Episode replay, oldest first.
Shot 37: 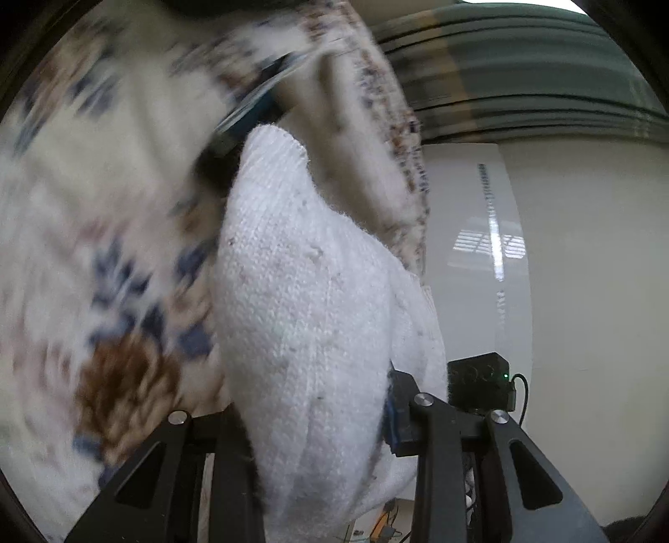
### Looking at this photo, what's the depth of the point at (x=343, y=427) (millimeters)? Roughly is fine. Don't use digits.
Seventy-six millimetres

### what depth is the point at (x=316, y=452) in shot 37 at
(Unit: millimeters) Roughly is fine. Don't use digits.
Seventy-one millimetres

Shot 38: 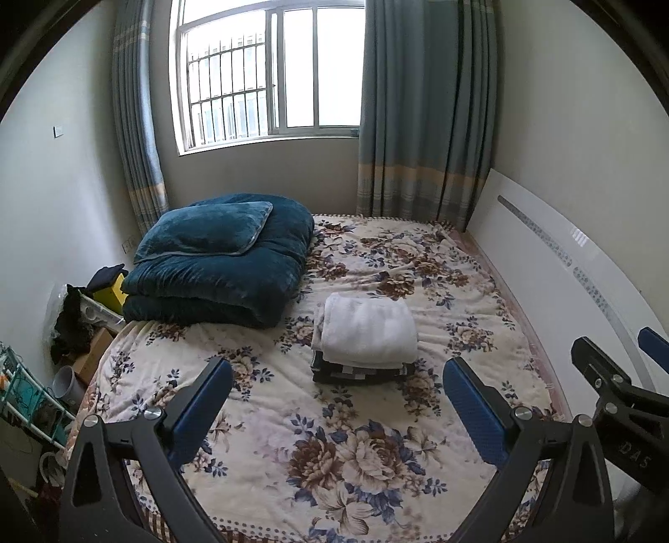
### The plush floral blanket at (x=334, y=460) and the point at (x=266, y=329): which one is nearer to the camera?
The plush floral blanket at (x=334, y=460)

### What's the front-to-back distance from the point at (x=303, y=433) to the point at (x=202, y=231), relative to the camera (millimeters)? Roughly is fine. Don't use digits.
Four hundred ten millimetres

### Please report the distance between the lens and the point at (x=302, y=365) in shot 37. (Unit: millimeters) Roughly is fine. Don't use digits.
Seventy-seven millimetres

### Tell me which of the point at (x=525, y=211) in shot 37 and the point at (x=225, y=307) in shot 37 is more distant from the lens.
The point at (x=525, y=211) in shot 37

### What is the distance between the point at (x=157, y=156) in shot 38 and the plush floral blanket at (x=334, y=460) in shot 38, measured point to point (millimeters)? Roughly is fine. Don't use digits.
Two thousand sixty-nine millimetres

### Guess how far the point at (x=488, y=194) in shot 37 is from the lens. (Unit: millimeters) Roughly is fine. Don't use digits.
One thousand one hundred three millimetres

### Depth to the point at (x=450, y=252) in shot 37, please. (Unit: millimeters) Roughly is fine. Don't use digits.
One thousand seventy millimetres

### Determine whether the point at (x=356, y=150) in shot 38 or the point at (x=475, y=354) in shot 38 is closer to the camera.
The point at (x=475, y=354) in shot 38

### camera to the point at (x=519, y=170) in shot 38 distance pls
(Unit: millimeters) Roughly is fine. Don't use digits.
Nine hundred seventy millimetres

